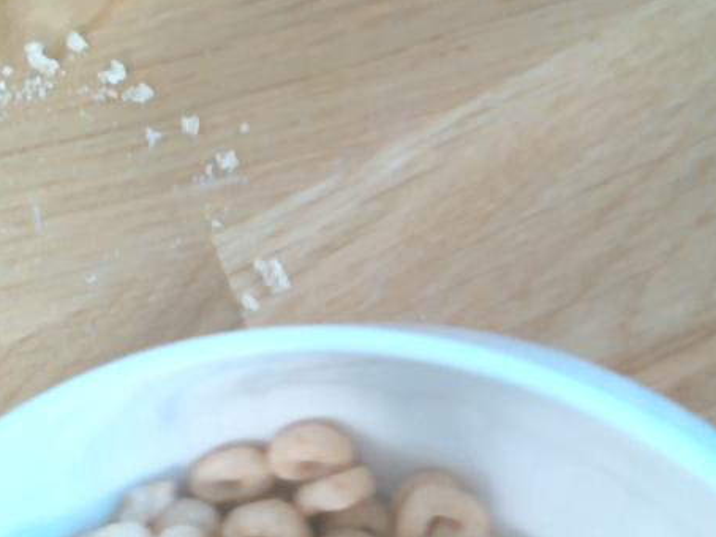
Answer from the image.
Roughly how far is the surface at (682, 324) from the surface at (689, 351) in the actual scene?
5 millimetres.
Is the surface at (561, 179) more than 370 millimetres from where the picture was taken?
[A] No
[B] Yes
A
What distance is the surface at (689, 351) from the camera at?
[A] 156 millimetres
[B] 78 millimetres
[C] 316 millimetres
A
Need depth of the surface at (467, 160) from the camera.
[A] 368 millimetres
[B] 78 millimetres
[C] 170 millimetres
C
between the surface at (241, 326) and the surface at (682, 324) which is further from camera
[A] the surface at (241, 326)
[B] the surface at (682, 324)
A
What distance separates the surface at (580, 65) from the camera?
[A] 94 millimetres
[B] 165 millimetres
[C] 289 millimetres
B
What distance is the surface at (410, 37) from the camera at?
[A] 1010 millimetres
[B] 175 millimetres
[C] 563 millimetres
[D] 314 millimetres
B
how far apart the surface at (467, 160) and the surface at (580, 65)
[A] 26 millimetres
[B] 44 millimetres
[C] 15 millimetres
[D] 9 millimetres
A
